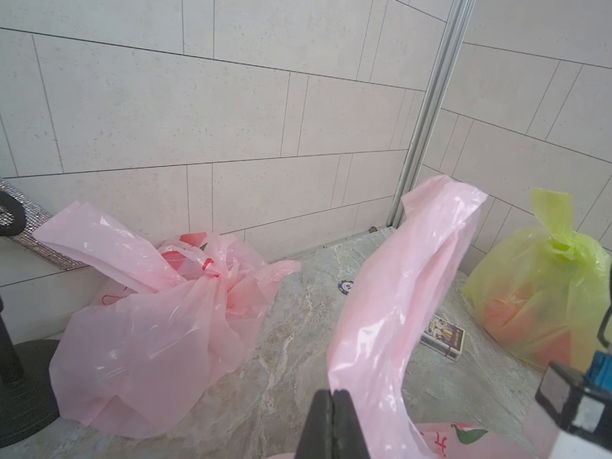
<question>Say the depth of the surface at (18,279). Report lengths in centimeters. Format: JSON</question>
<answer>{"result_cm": 39.2}</answer>
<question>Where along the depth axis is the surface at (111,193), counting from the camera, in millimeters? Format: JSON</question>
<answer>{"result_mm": 408}</answer>
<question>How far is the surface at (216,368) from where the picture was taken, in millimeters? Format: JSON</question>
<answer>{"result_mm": 352}</answer>
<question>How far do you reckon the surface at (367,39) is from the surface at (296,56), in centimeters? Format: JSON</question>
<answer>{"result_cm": 15.0}</answer>
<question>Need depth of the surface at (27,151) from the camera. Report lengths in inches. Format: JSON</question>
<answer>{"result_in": 13.5}</answer>
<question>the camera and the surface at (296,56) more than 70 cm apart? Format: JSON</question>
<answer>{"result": false}</answer>
